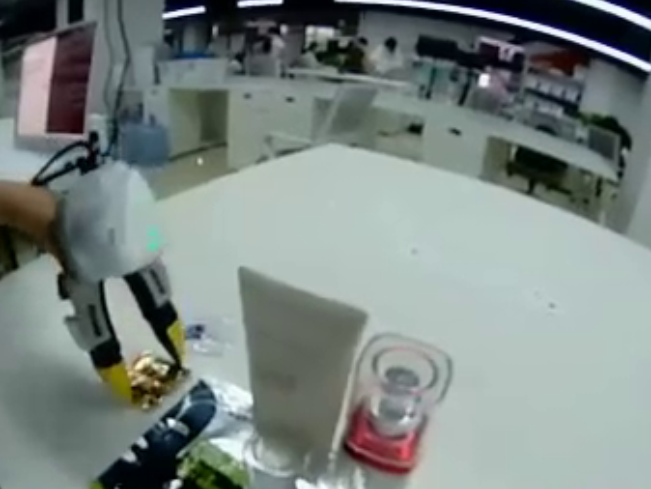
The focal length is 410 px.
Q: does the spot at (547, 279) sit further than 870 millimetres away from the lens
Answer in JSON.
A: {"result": false}
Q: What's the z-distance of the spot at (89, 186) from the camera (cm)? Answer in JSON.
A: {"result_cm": 22.5}
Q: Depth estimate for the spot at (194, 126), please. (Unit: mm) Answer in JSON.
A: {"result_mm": 3728}
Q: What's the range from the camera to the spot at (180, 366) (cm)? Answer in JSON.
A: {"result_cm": 35.7}
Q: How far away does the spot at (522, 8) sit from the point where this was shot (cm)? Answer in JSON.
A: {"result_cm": 407.7}
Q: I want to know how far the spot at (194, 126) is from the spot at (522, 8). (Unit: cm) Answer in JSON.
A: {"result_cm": 415.1}
